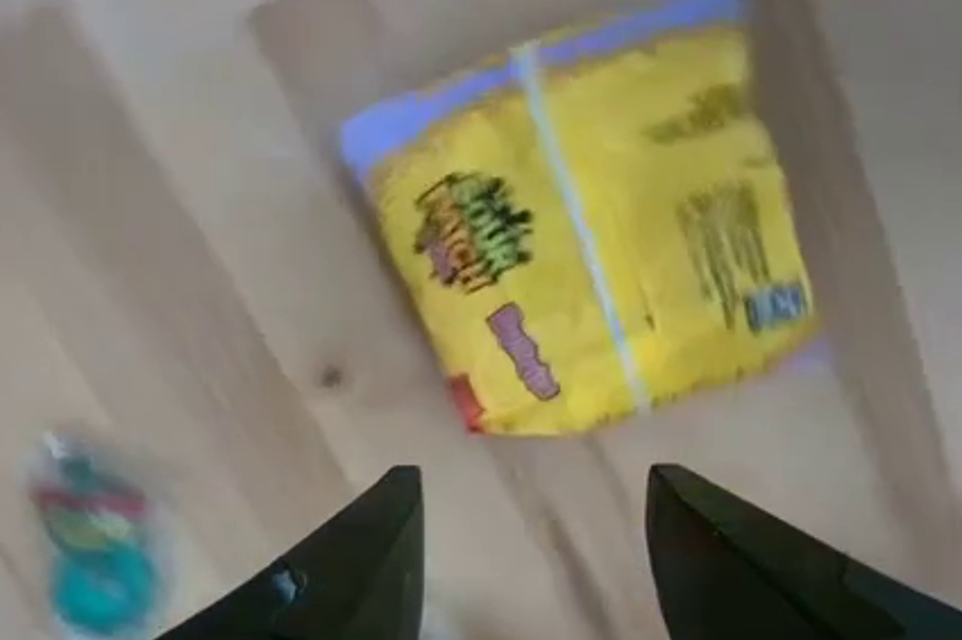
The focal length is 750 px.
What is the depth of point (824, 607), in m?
0.067
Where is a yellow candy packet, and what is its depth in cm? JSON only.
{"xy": [570, 178], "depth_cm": 14.6}
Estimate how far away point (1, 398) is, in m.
0.174
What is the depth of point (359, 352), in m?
0.167
